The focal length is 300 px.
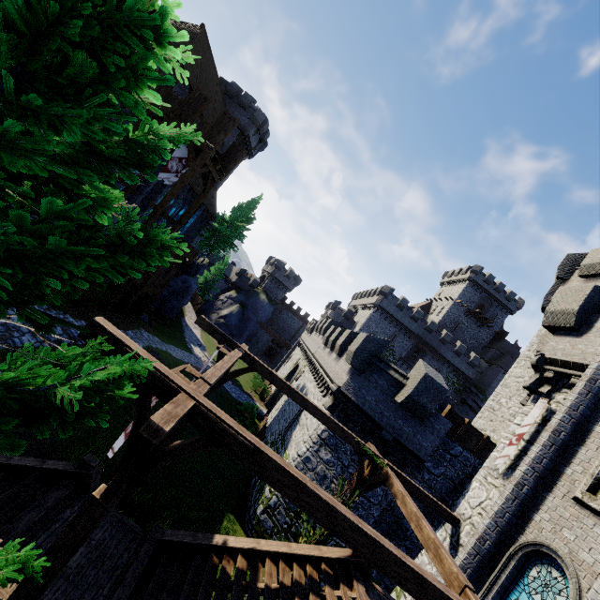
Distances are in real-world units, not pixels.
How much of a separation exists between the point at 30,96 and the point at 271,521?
58.4ft

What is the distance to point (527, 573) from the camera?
7992 millimetres

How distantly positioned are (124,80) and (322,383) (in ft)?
65.3

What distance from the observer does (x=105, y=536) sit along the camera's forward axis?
758 cm

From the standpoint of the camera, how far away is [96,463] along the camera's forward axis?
840cm

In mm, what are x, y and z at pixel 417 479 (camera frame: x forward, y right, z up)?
(14422, 5656, -8631)

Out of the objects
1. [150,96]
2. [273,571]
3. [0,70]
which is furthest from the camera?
[273,571]

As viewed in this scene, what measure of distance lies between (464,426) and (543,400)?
490 centimetres

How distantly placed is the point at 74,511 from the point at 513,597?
457 inches

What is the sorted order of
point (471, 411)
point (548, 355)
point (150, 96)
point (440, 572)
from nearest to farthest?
point (150, 96) → point (440, 572) → point (548, 355) → point (471, 411)

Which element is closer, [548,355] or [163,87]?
[548,355]

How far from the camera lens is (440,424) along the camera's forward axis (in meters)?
13.6

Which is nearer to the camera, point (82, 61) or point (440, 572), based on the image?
point (82, 61)

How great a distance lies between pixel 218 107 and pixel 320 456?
3732cm

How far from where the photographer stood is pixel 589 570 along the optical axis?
22.6 ft

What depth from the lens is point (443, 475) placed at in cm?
1450

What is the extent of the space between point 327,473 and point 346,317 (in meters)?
39.1

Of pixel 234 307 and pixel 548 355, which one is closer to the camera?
pixel 548 355

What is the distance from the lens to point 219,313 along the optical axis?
52969mm

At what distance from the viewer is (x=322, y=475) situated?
47.5ft

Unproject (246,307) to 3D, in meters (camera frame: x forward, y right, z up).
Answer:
(55.06, -9.89, -1.46)

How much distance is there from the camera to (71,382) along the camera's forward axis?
212 centimetres

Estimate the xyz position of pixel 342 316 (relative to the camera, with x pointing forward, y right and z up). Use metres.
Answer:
(52.78, 7.50, -2.89)
